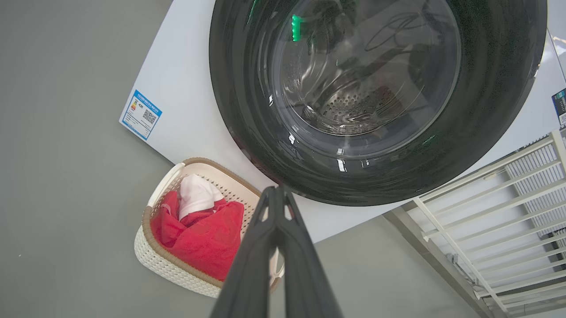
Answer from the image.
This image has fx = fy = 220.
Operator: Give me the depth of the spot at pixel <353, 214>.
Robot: 50.3 cm
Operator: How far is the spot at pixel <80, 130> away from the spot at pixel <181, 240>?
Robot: 30.9 cm
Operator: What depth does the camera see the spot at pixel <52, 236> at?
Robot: 30.5 cm
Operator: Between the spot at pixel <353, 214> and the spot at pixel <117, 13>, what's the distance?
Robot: 90.9 cm
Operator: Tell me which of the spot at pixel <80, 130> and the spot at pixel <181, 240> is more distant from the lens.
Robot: The spot at pixel <80, 130>
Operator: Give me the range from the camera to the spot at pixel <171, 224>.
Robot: 36.7 cm
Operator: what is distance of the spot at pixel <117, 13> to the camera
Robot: 64.7 cm
